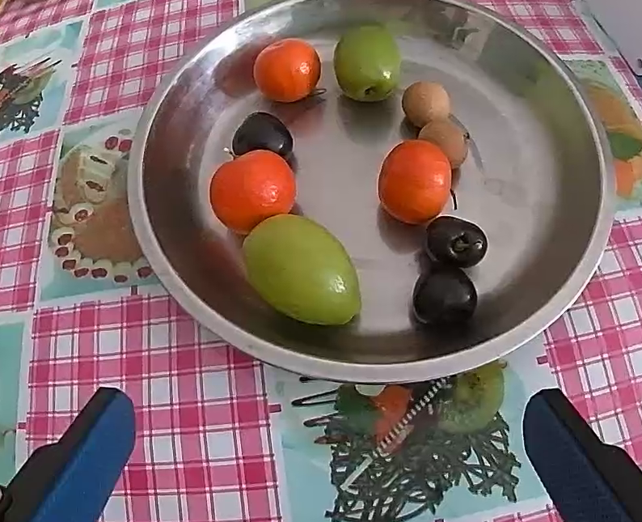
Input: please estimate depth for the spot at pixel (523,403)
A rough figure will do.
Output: 20 centimetres.
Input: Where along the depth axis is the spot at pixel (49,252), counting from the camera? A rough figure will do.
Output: 25 centimetres.
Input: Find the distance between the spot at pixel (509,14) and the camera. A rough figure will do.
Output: 30 centimetres.
